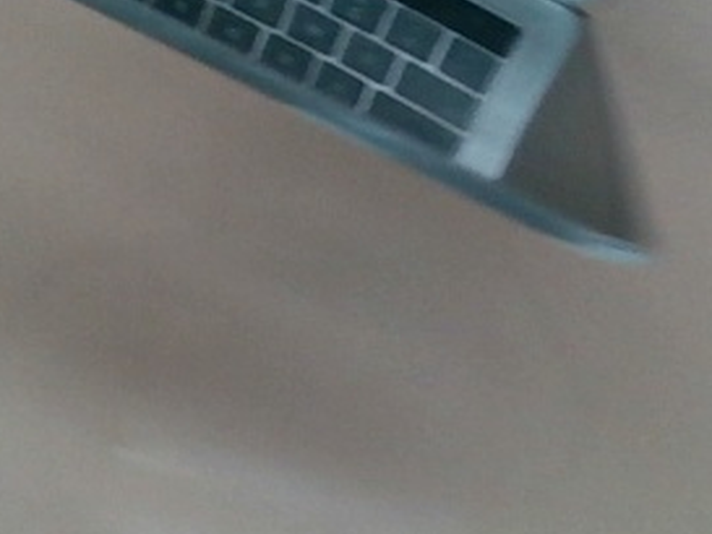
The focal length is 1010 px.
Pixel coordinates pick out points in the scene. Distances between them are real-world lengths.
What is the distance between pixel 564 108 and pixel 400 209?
0.217 feet

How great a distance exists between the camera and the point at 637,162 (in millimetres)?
320

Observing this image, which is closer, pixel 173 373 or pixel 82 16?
pixel 82 16

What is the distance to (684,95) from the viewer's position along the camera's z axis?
1.006ft

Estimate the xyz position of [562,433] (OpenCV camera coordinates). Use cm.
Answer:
(7.6, 6.2, 37.9)

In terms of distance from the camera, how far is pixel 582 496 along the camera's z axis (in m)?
0.391

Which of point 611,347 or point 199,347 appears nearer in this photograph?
point 611,347

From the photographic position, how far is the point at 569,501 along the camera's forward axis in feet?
1.295

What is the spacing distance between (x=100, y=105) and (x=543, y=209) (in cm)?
15.9

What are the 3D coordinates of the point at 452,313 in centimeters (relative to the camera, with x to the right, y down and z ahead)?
(3.4, 1.7, 36.5)

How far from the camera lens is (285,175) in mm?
352

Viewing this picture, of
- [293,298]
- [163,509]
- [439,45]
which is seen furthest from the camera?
[163,509]

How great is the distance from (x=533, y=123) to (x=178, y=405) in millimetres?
192

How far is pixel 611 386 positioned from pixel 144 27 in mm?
205

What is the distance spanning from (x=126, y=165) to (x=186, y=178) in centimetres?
2.4

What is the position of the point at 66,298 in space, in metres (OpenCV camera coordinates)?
(-0.117, 0.013, 0.405)

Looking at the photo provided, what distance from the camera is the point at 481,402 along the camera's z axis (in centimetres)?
38.1

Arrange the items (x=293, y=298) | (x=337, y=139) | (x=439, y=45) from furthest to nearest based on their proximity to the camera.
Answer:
1. (x=293, y=298)
2. (x=337, y=139)
3. (x=439, y=45)

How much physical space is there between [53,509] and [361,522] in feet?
0.498

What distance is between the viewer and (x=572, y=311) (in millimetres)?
353

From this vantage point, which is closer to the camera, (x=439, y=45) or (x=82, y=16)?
(x=439, y=45)

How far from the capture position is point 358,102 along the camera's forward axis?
33.0 cm

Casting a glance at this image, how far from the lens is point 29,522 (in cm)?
48.0
